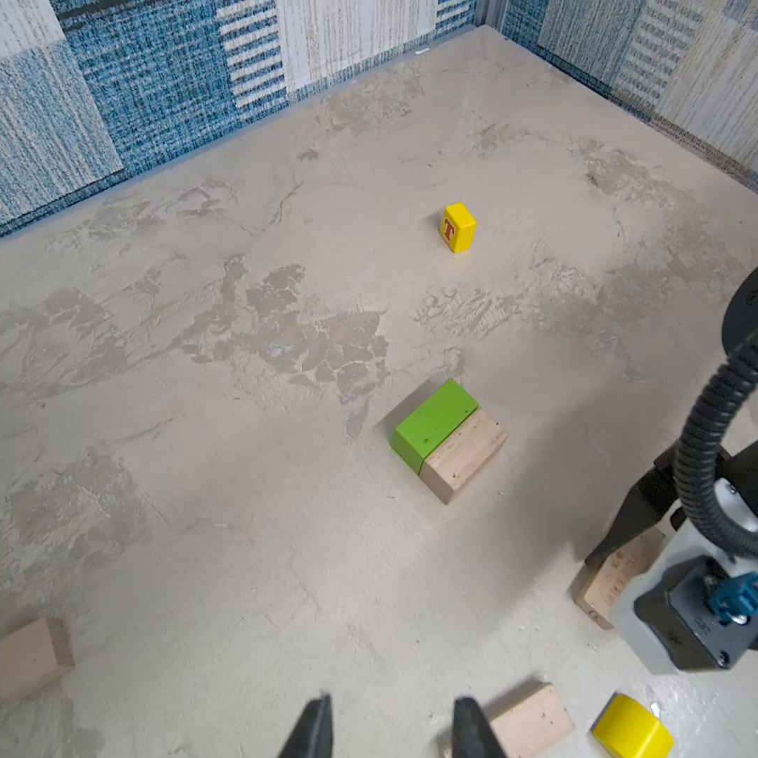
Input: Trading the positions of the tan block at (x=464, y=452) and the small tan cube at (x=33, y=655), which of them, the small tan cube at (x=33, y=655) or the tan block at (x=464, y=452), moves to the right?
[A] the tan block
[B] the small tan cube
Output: [B]
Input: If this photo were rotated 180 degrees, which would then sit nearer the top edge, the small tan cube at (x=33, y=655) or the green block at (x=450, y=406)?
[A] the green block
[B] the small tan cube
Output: [B]
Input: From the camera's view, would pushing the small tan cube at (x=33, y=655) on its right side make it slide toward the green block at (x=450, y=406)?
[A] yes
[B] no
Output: [B]
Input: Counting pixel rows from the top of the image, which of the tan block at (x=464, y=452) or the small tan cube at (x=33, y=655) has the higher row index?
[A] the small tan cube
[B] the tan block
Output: [A]
